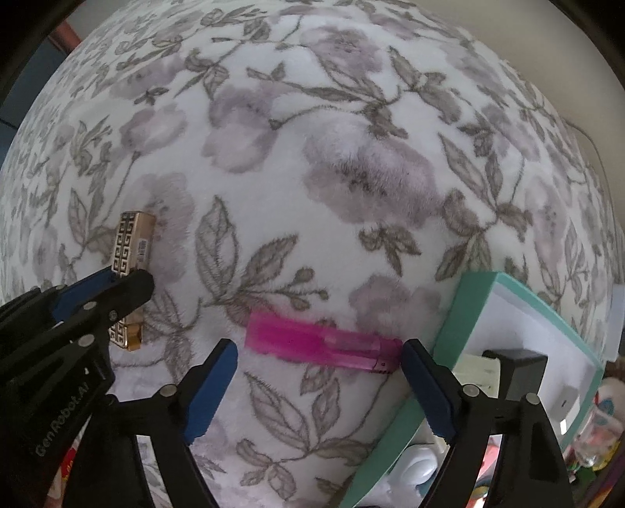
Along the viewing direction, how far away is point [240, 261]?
Approx. 4.8 inches.
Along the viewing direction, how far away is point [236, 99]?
Approx. 4.6 inches.
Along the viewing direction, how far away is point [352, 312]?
Approx. 4.9 inches.
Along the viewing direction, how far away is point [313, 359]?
Approx. 4.3 inches.
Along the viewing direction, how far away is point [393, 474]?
Approx. 4.7 inches.
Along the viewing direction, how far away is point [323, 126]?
Approx. 4.4 inches.
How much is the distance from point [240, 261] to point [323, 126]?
Approx. 3.4 inches.
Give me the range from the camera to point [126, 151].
Approx. 4.7 inches.
